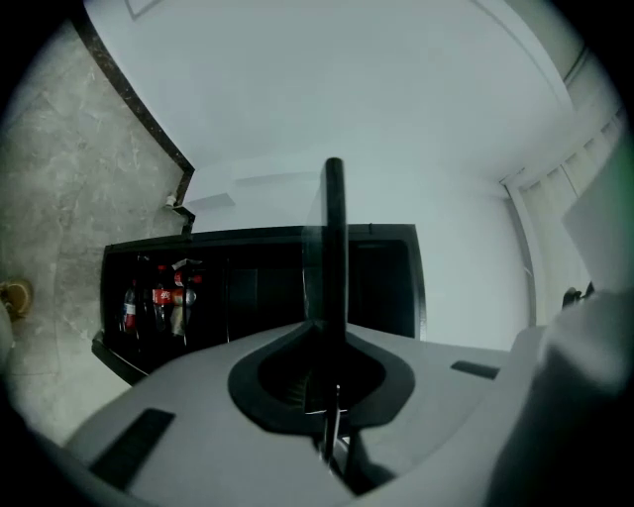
Point to a shelf, then give the depth in centimeters.
(x=269, y=289), 55 centimeters
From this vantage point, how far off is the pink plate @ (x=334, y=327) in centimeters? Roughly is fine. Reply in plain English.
No pink plate in view, so I can't say.
Is it more than 200 centimeters from the camera to the spot at (x=431, y=202)?
Nope.
